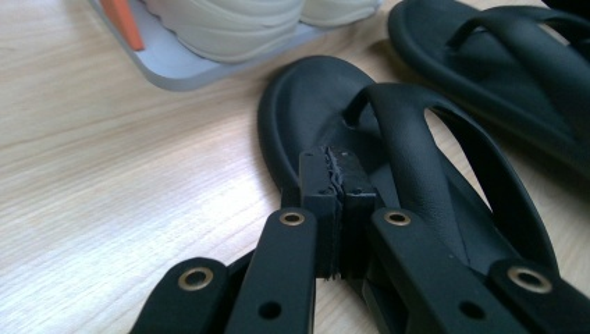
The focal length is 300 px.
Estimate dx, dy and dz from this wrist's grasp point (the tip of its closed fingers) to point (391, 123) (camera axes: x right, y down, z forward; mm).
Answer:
(41, -25, 48)

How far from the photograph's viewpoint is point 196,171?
0.175 meters

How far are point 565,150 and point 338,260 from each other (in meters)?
0.218

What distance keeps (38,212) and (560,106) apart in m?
0.300

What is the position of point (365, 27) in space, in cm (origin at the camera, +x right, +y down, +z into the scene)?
(6.6, -13.1, 28.2)

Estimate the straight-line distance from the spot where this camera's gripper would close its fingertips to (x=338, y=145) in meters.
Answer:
0.086

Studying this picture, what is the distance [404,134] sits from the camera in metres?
0.157

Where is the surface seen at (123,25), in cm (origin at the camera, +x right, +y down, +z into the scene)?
(-10.1, -8.3, 17.6)

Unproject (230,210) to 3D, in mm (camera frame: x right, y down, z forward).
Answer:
(-37, 25, 171)

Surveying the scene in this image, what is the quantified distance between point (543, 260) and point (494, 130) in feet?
0.433

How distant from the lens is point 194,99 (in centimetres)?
19.6

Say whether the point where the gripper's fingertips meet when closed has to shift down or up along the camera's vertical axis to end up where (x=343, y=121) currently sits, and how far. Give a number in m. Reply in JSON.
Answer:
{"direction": "up", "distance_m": 0.032}

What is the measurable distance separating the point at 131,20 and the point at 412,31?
0.214 meters

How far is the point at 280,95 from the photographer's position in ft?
0.630

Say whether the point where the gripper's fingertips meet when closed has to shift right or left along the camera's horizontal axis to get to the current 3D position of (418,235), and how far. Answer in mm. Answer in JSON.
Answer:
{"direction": "right", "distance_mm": 18}

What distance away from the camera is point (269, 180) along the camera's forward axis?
0.186 meters

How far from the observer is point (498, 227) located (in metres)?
0.191

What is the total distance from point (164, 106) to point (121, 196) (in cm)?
6.2

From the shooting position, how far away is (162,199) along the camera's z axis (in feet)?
0.535

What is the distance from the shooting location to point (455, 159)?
0.792 feet

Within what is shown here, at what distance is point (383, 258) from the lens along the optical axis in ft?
0.227

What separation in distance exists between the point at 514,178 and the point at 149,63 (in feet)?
0.758

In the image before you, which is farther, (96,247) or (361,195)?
(96,247)

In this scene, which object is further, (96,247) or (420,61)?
(420,61)

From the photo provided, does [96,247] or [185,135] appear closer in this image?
[96,247]

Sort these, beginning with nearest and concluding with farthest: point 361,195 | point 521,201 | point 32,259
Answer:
point 361,195 → point 32,259 → point 521,201

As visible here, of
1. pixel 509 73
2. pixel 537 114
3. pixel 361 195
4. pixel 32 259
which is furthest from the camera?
pixel 509 73
